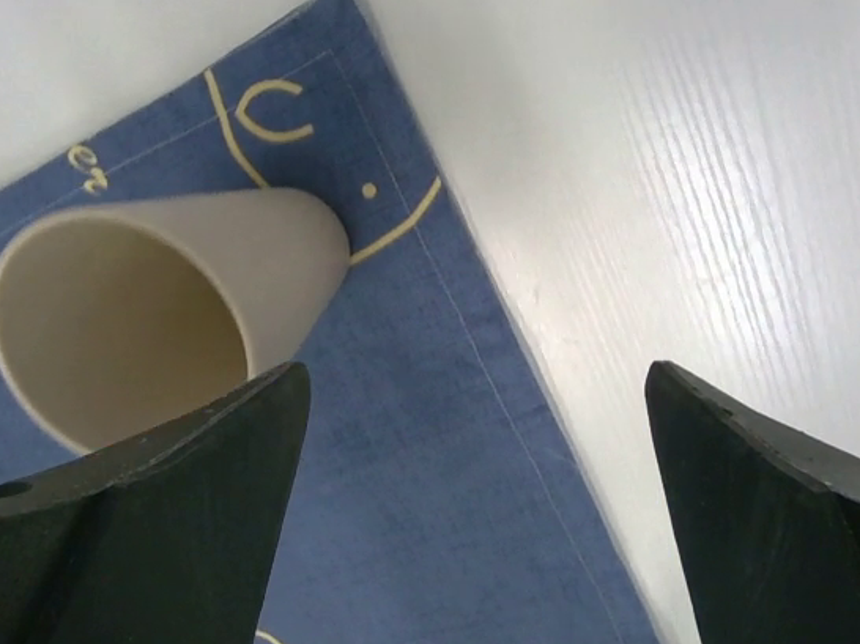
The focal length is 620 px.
[INFO] the beige cup @ (131, 315) L/R of the fingertips: left
[INFO] the beige cup @ (131, 315) approach-axis distance ahead of gripper: 6.5 cm
